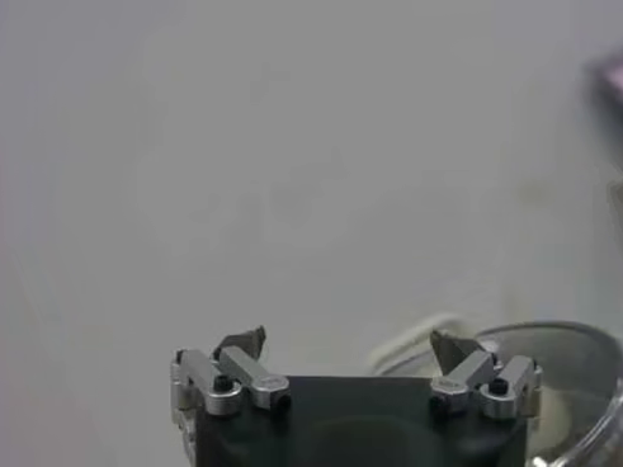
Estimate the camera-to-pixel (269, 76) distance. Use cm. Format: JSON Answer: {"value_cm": 74.3}
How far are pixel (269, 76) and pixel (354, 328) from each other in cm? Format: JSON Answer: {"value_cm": 46.4}
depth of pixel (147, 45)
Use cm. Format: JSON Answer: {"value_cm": 71.5}
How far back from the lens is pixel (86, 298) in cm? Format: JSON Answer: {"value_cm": 65.4}
